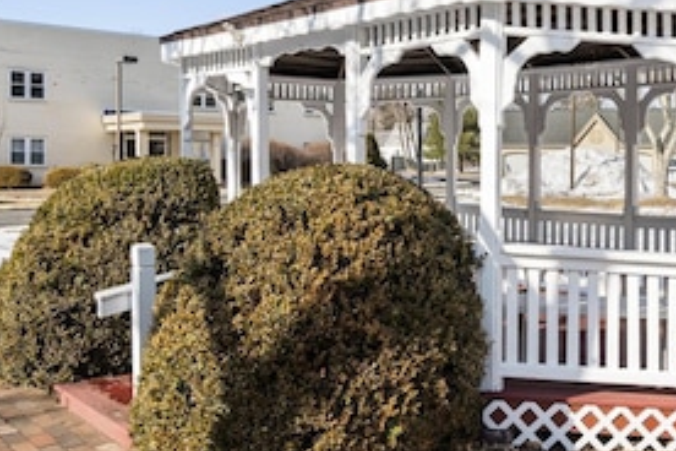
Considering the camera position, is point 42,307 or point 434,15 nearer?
point 434,15

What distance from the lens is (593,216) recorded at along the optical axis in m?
9.70

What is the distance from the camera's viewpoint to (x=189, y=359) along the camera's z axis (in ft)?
14.7

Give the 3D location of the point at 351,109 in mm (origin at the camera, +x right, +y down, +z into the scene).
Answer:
(111, -854, 6462)

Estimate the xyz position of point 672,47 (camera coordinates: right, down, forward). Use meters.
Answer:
(2.05, -1.10, 5.09)

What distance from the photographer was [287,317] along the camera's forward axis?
4.31m

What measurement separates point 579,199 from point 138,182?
2456cm

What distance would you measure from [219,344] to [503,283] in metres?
1.94

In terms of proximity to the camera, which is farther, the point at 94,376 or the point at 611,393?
the point at 94,376

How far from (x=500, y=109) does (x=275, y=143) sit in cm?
3593

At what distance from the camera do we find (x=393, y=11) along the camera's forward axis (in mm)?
5829

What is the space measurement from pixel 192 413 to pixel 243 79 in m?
4.49

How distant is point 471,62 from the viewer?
17.6ft

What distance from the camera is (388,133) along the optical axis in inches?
2246

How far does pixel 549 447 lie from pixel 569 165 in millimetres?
31797

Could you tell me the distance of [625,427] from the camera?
5.07m

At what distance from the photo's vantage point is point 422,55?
30.0 feet

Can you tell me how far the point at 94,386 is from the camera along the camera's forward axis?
6607 millimetres

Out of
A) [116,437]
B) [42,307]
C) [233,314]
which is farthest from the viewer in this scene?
[42,307]

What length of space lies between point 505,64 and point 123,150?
114 ft

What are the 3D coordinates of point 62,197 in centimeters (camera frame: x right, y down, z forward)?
(-205, -23, 724)

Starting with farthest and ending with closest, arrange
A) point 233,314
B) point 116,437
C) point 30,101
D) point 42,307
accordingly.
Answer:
point 30,101 → point 42,307 → point 116,437 → point 233,314

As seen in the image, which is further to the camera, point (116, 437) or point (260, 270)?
point (116, 437)
